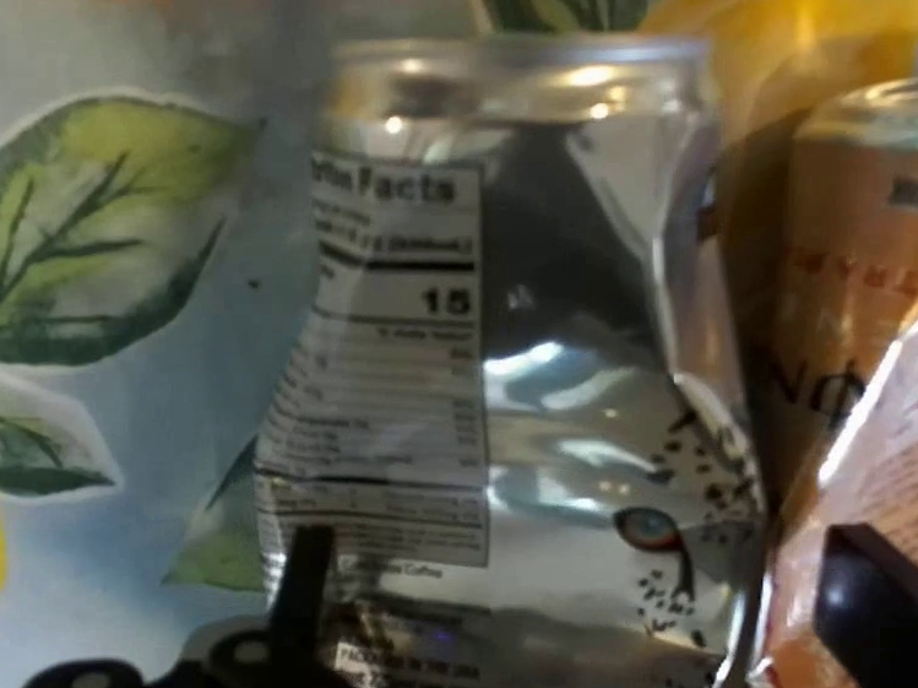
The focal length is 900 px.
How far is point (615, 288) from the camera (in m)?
0.129
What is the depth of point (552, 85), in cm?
11.6
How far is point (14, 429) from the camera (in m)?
0.155
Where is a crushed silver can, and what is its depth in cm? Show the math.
Location: (504, 431)
Edge pixels: (272, 403), (740, 397)
Span in pixels = sqrt((740 - 272)^2 + (403 - 397)^2) = 468 px
Physical span ≈ 7.5 cm
Depth = focal length * physical span / span in pixels = 900 * 7.5 / 468 = 14.4 cm
